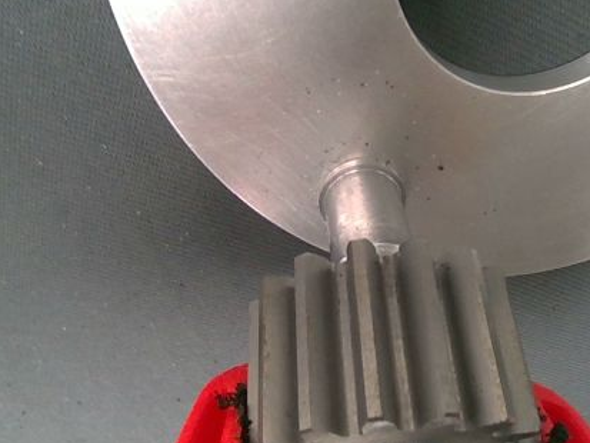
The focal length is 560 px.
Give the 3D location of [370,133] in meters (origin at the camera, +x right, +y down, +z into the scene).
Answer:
(0.014, -0.016, 0.100)

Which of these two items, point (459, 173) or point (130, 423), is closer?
point (459, 173)

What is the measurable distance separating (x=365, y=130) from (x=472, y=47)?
2.3 cm

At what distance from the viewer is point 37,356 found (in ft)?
0.457

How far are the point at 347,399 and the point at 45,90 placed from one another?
0.075 metres

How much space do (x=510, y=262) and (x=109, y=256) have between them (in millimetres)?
87

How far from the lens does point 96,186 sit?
11.2 cm

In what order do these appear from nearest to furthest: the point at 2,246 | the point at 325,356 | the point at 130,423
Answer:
1. the point at 325,356
2. the point at 2,246
3. the point at 130,423

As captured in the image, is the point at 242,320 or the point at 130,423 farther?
the point at 130,423

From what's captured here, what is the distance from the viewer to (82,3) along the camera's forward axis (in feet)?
0.304

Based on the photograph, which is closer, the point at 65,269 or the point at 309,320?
the point at 309,320

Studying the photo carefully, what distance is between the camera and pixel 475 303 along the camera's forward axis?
7.2 centimetres

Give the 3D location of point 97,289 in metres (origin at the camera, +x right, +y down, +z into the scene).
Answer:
(-0.044, 0.015, 0.127)

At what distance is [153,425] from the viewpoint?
0.155 m

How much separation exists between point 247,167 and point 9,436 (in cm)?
11.4

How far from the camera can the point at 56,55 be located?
97 millimetres

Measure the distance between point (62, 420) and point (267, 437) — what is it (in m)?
0.108

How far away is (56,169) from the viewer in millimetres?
110

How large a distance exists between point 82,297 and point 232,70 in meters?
0.067

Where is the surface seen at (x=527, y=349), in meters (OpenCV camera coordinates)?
(0.061, 0.033, 0.140)

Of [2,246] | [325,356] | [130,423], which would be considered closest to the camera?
[325,356]

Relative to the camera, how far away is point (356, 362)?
0.224ft

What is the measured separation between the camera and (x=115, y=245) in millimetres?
120
